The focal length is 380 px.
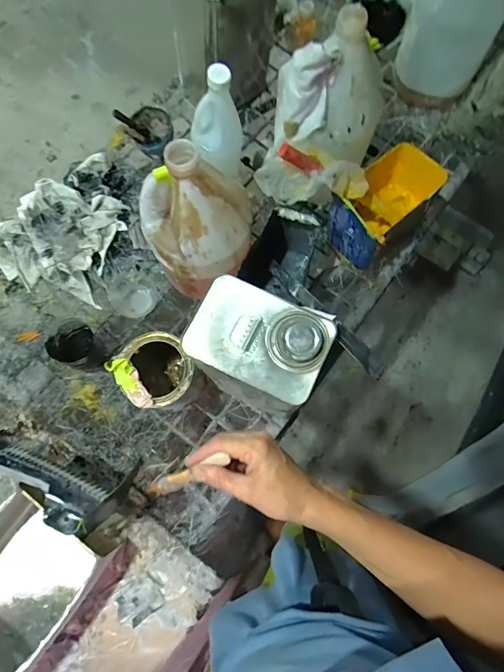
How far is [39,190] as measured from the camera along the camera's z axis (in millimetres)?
659

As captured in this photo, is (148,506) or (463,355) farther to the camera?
(463,355)

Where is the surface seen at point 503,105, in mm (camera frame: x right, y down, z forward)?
(410, -375, 613)

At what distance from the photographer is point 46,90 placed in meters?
1.767

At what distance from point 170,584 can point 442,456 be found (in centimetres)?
112.7

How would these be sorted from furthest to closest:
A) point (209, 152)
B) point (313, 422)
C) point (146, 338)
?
point (313, 422) → point (209, 152) → point (146, 338)

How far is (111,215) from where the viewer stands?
26.95 inches

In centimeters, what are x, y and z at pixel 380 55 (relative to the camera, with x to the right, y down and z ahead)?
(28.1, -61.5, 82.6)

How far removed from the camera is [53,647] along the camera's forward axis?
553mm

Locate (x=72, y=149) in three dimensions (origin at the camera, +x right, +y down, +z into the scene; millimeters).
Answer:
(-807, -839, 1692)

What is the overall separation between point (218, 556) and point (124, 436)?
907 millimetres

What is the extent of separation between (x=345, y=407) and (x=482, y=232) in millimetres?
981

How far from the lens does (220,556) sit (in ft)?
4.319

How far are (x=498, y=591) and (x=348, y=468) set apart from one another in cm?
104.3

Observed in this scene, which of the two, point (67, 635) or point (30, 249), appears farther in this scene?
point (30, 249)

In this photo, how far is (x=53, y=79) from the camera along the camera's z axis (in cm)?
178.5

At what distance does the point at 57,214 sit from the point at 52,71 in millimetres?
1671

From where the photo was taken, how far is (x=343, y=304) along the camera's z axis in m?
0.694

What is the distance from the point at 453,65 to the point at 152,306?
71.2 cm

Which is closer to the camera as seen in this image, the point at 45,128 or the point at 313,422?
the point at 313,422

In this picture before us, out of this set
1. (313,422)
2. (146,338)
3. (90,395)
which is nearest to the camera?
(146,338)

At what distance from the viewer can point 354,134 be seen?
56.6cm

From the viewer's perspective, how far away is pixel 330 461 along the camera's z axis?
1350 mm
